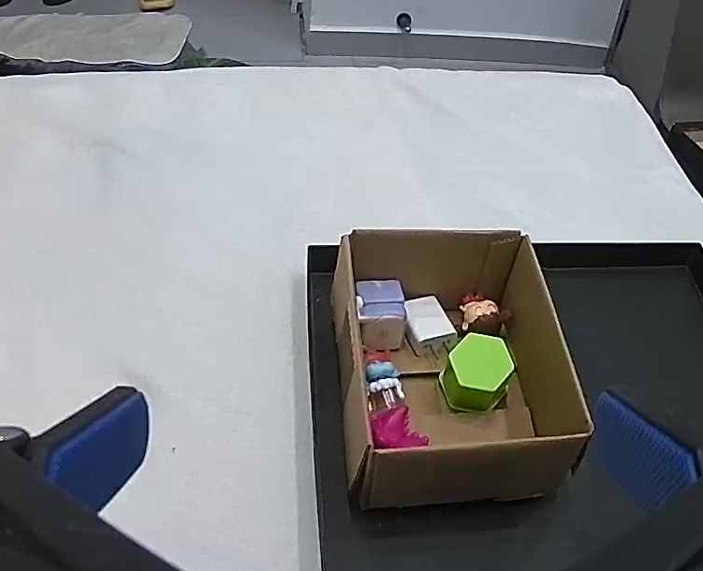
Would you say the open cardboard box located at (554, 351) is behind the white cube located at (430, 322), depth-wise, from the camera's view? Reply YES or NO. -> NO
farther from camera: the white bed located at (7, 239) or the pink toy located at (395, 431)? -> The white bed
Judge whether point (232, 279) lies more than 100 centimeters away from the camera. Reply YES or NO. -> NO
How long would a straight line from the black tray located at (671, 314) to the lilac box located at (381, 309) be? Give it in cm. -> 28.4 centimeters
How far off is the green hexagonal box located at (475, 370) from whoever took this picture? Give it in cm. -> 48.3 centimeters
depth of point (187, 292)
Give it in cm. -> 58.3 centimeters
